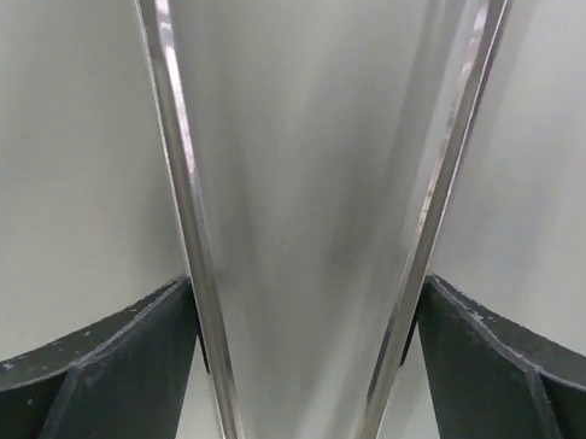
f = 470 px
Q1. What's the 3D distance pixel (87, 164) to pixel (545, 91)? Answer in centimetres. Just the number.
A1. 14.7

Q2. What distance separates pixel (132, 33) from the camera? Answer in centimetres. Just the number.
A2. 14.6

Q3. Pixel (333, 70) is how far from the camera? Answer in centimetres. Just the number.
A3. 14.6

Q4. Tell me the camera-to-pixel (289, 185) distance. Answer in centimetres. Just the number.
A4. 15.1

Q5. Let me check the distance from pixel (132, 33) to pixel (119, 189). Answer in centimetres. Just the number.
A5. 4.8

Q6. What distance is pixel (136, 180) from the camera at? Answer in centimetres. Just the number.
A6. 15.3

